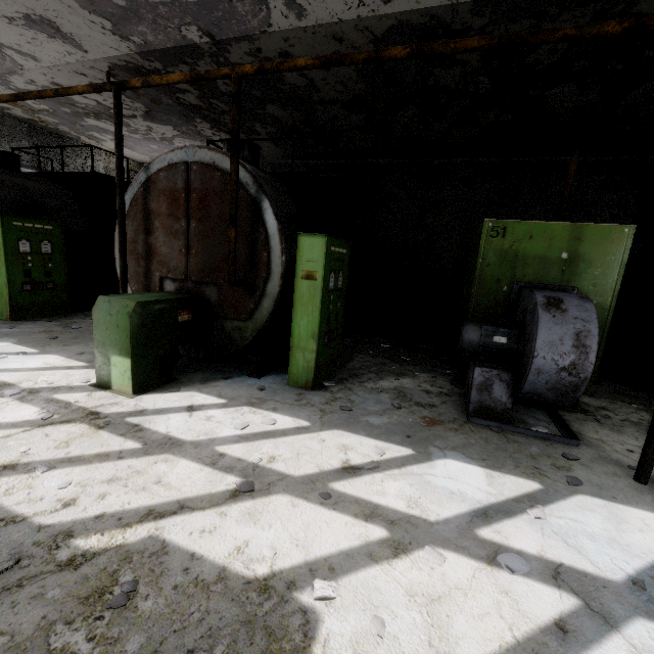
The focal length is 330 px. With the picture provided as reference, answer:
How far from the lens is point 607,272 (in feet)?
16.3

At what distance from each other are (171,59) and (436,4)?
679cm

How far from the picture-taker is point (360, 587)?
2.17m

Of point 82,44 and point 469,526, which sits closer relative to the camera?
point 469,526

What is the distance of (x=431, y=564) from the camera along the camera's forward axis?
7.81 feet

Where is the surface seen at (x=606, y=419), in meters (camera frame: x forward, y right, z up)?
(5.25, 4.49, -1.48)

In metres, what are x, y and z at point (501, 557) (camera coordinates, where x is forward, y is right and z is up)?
(2.46, 1.31, -1.73)

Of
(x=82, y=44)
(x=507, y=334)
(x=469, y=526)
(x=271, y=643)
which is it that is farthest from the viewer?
(x=82, y=44)

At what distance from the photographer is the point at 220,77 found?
4555 mm

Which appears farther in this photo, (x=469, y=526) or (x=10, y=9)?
(x=10, y=9)

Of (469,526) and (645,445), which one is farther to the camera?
(645,445)

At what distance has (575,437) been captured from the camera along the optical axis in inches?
173

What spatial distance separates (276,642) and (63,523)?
5.96 feet

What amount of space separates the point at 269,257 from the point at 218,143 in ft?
42.9

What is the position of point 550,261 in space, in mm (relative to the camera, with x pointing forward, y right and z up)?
(5203, 3553, 1049)

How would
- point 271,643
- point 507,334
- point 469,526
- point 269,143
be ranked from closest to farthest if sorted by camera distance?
point 271,643
point 469,526
point 507,334
point 269,143

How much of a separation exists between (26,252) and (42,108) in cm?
935

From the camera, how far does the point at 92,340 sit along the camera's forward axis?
6871mm

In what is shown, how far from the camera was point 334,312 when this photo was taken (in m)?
5.73

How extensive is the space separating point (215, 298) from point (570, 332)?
5.24 meters

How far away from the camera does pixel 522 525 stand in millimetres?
2834

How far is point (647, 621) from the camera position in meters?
2.11

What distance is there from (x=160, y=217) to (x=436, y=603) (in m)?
6.31
